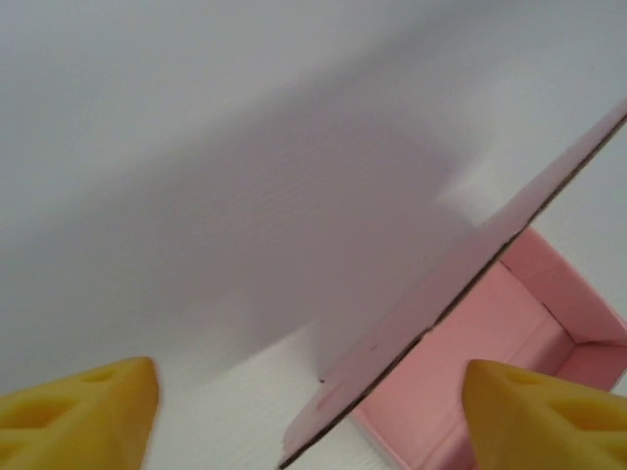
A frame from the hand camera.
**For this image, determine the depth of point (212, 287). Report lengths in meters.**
0.231 meters

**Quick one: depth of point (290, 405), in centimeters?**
22.0 centimeters

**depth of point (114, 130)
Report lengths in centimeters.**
24.8 centimeters

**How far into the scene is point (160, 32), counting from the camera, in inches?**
10.8 inches

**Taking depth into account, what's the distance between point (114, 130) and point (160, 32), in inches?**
3.4 inches

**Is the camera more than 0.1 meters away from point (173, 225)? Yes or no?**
Yes

